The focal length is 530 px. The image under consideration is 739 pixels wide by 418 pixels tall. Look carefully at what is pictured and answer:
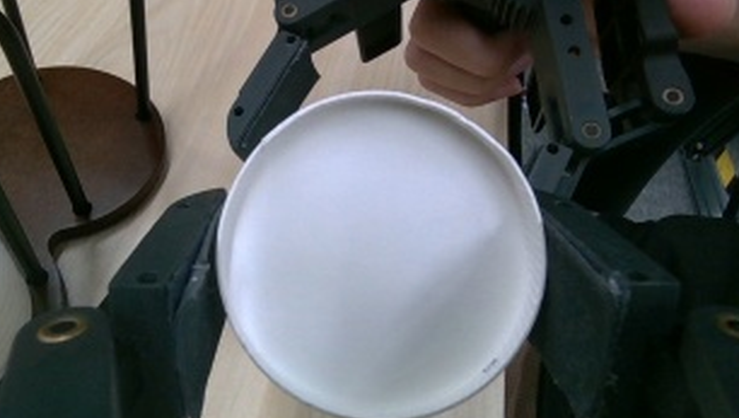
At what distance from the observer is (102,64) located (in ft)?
0.975

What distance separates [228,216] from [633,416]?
65mm

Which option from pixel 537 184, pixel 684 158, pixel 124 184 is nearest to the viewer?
pixel 537 184

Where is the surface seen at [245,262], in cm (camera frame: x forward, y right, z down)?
(8.4, -2.0, 0.9)

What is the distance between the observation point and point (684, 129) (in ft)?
1.482

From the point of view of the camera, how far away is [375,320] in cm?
8.5

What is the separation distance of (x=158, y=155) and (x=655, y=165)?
43.4 centimetres

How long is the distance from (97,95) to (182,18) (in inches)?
3.77

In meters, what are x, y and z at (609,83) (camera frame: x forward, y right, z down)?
(0.159, 0.069, -0.037)

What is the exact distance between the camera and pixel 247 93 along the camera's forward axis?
15.1 cm

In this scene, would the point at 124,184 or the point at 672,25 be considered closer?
the point at 672,25

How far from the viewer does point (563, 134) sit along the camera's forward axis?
14.4cm

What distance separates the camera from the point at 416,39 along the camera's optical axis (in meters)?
0.208

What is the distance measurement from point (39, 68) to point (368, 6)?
0.687 feet

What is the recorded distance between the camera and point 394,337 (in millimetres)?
85

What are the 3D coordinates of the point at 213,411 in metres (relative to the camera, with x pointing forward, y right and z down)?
(0.213, -0.065, 0.084)

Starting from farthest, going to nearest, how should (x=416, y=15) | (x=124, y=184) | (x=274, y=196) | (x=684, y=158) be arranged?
(x=684, y=158), (x=124, y=184), (x=416, y=15), (x=274, y=196)

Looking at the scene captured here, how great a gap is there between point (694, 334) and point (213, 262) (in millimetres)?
67

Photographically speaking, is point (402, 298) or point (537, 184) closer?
point (402, 298)

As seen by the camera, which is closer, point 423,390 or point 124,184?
point 423,390

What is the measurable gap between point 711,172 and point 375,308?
5.825 feet

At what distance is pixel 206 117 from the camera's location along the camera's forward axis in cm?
29.5

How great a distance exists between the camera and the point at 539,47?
0.157 metres
